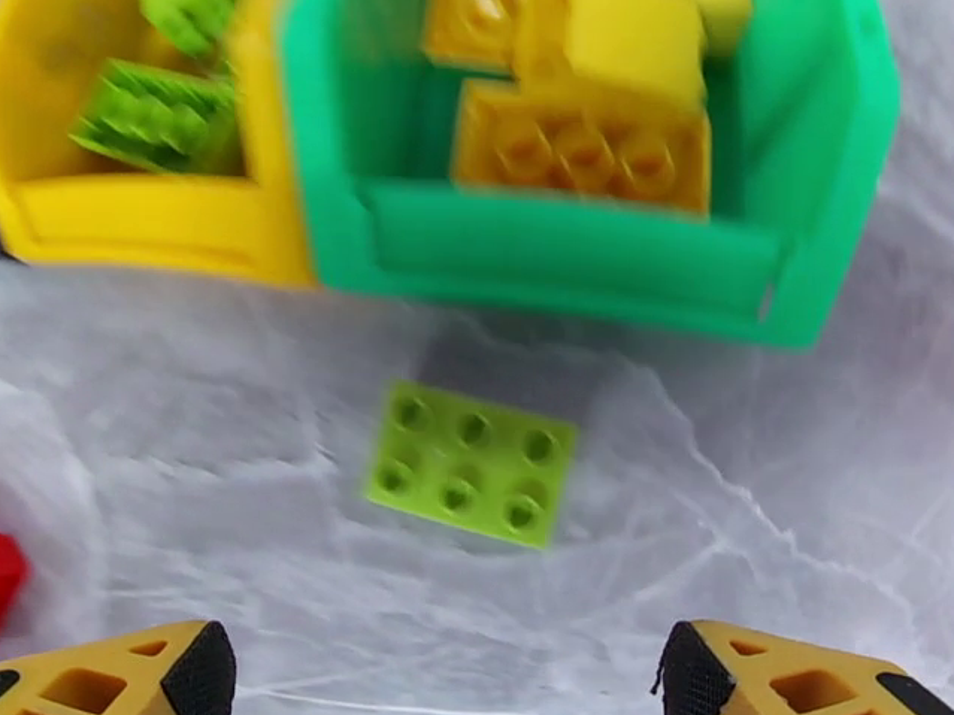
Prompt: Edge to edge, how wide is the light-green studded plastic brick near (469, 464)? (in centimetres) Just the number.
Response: 3.1

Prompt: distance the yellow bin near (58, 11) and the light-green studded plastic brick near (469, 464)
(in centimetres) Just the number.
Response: 19.7

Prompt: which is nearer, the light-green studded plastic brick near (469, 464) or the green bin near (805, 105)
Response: green bin

